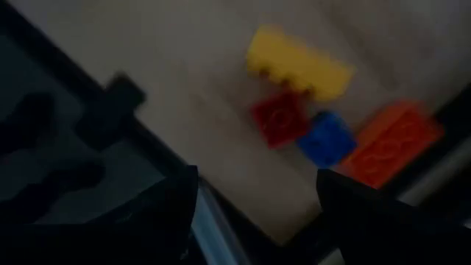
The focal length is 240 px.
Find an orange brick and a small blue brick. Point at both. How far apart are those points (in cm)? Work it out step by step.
Orange brick: pixel (386, 143), depth ≈ 16.7 cm
Small blue brick: pixel (325, 138), depth ≈ 16.6 cm
Gap in the image plane ≈ 4.4 cm
Depth gap = 16.7 - 16.6 = 0.1 cm
Distance = sqrt(gap in the image plane^2 + depth gap^2) = sqrt(4.4^2 + 0.1^2) = 4.4 cm
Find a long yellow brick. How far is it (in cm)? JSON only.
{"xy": [298, 62], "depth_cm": 14.9}
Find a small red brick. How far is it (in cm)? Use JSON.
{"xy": [280, 116], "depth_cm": 16.8}
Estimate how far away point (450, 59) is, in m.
0.174
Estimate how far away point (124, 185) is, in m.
0.191
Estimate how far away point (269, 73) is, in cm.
16.7
